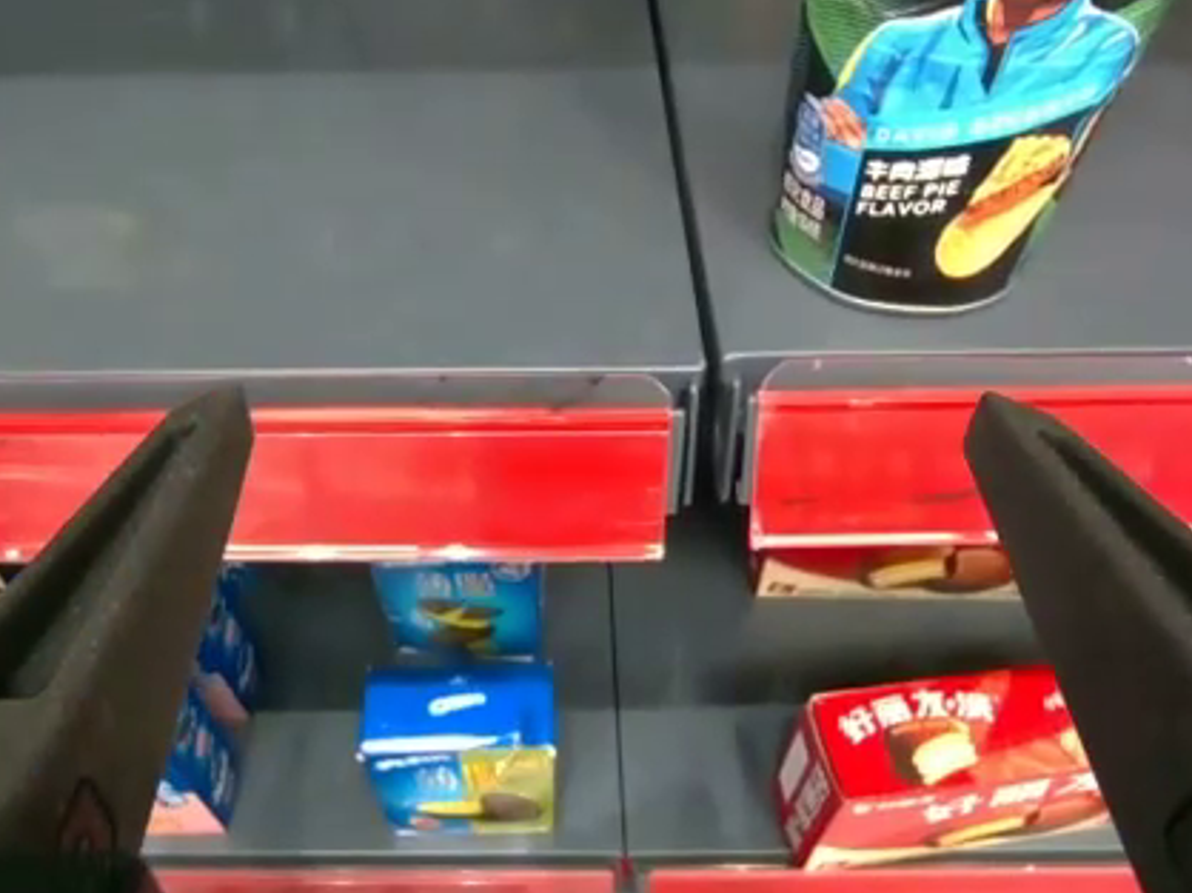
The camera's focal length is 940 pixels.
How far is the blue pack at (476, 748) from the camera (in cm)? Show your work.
Real span ≈ 9.6 cm
Opposite edges: (360, 748), (554, 748)
Span in pixels = 554 - 360 = 194 px
Depth = focal length * real span / span in pixels = 940 * 9.6 / 194 = 46.5 cm
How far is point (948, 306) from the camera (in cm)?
23.2
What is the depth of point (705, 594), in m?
0.639
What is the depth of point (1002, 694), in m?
0.485
